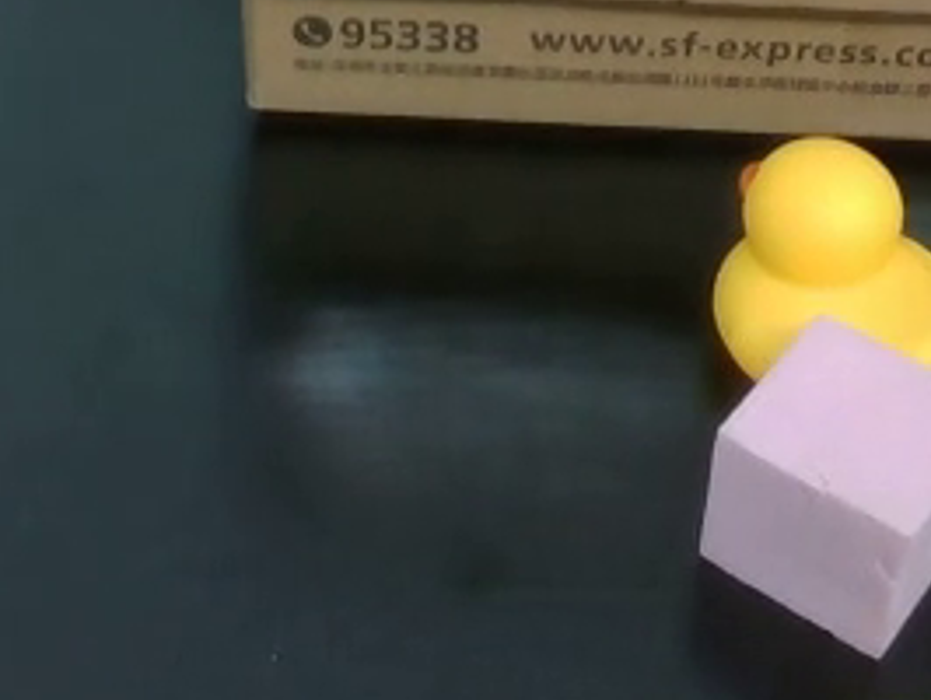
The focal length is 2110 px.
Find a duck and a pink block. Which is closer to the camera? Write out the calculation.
Duck: at (827, 250), depth ≈ 40.7 cm
Pink block: at (852, 460), depth ≈ 36.5 cm
Comparison: 36.5 < 40.7
Closer to the camera: pink block
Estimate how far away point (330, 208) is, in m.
0.464
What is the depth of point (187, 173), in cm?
47.3
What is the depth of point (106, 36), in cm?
51.1
